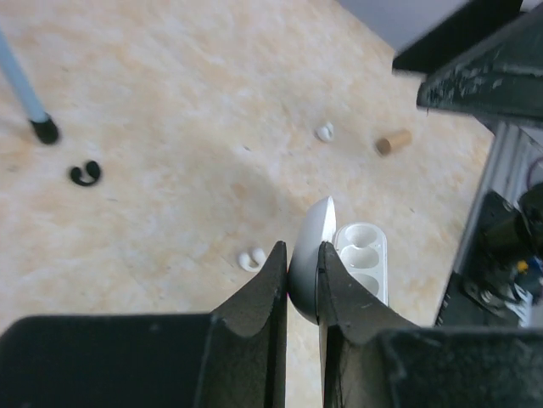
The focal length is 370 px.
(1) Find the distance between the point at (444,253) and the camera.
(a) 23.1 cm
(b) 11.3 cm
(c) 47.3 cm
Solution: (c)
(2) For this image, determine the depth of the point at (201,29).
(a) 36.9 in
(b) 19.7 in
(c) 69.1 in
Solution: (b)
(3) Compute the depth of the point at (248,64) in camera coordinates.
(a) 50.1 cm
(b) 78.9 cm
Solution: (a)
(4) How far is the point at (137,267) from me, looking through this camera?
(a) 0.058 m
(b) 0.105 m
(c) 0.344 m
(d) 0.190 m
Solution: (c)
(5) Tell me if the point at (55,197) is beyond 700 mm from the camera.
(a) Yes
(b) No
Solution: (b)
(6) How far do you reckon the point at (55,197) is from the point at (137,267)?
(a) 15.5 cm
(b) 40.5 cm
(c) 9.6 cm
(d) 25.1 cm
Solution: (c)
